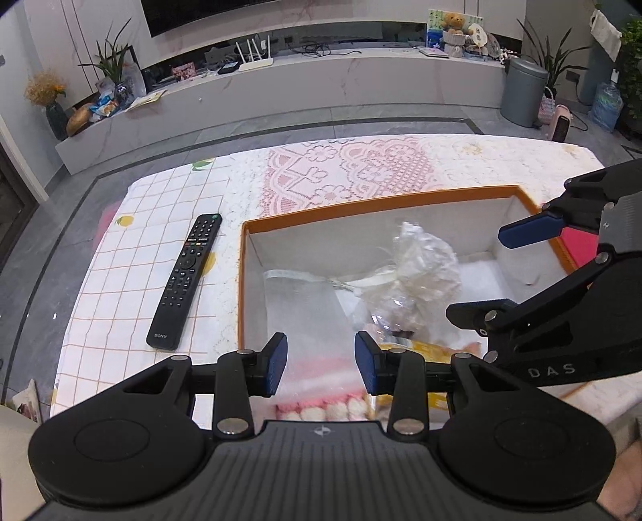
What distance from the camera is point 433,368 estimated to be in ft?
0.304

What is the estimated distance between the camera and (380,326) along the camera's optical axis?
272mm

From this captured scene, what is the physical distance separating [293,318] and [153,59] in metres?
2.038

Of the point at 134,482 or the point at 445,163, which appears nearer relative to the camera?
the point at 134,482

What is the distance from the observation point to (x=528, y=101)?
3.885 feet

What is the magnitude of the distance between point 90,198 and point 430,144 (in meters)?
1.833

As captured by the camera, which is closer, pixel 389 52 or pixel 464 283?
pixel 464 283

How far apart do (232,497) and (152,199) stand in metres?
0.603

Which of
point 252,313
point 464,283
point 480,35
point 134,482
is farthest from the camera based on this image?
point 480,35

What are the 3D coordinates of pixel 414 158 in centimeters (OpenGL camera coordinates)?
(17.0, 20.1, -49.4)

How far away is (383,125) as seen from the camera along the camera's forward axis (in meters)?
1.358

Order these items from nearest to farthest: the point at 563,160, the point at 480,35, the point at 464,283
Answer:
the point at 464,283
the point at 563,160
the point at 480,35

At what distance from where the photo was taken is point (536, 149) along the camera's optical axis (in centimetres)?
49.9

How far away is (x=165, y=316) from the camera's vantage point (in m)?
0.338

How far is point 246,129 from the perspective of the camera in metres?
1.492

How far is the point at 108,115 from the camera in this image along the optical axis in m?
1.415

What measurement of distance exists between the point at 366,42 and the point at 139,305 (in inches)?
73.52

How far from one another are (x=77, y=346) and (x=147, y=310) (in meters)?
0.148

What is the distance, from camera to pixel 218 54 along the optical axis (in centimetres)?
139.4

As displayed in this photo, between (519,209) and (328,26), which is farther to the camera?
(328,26)

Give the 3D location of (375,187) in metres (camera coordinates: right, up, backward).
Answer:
(0.086, 0.127, -0.447)

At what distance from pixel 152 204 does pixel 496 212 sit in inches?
22.57

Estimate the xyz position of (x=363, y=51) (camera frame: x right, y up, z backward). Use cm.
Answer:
(24.5, 122.4, -134.5)
